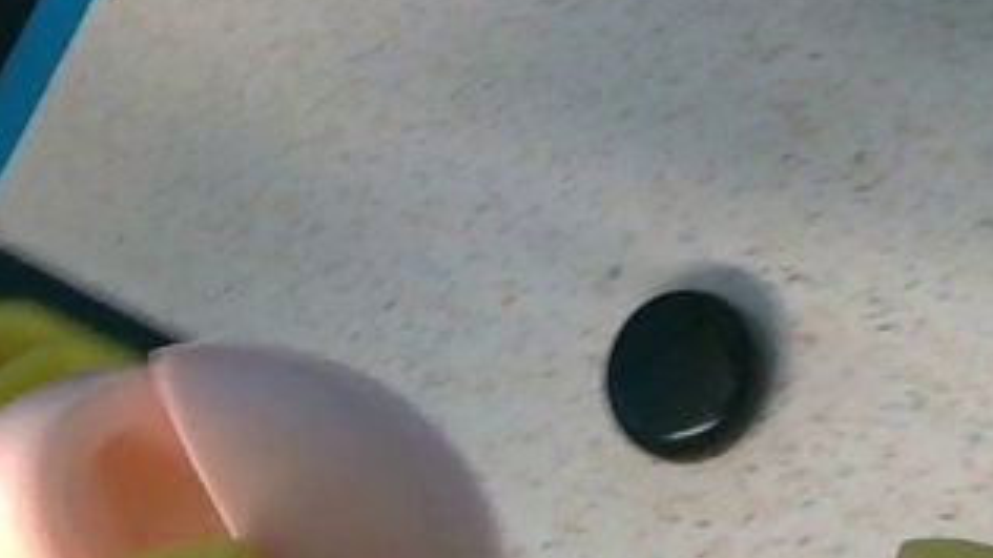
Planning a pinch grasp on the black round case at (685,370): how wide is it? About 0.048 meters.
